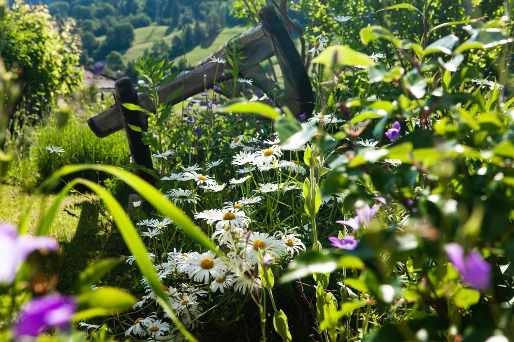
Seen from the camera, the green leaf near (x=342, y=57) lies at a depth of 0.65 m.
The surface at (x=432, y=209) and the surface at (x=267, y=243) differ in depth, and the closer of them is the surface at (x=432, y=209).
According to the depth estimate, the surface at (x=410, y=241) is 0.61 m from the camera.
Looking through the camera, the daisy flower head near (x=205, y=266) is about 0.95 m away.
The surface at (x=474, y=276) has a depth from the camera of 0.57 m.
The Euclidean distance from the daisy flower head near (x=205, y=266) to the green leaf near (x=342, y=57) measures 0.43 m.
